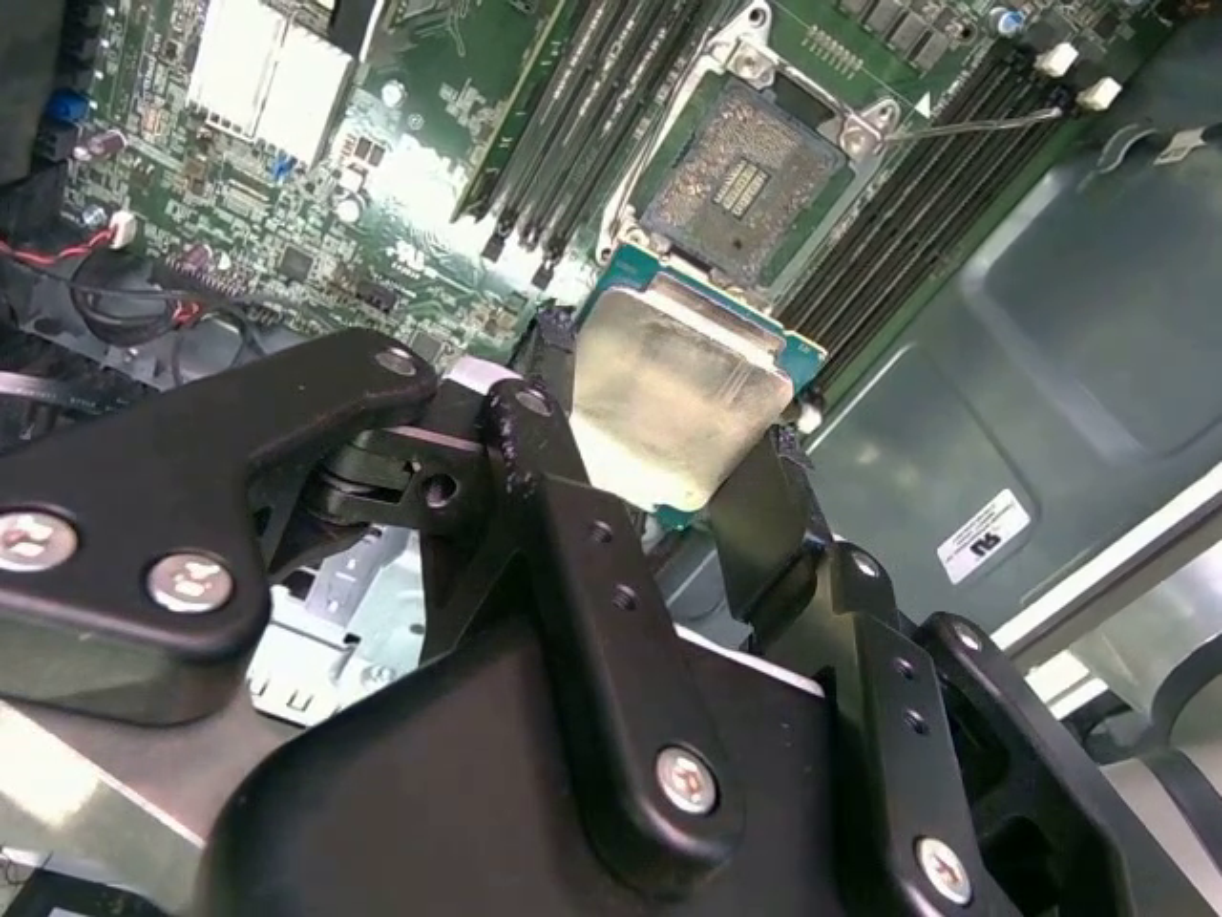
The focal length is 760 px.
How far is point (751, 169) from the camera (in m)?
0.269
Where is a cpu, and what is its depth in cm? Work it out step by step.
Location: (678, 392)
Endpoints: (578, 341), (755, 442)
Span in pixels = sqrt((755 - 578)**2 + (442 - 341)**2) = 204 px
Real span ~ 4.1 cm
Depth = focal length * real span / span in pixels = 760 * 4.1 / 204 = 15.3 cm
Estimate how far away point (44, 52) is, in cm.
22.6
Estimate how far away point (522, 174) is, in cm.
27.0
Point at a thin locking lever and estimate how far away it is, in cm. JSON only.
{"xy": [974, 125], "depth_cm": 25.4}
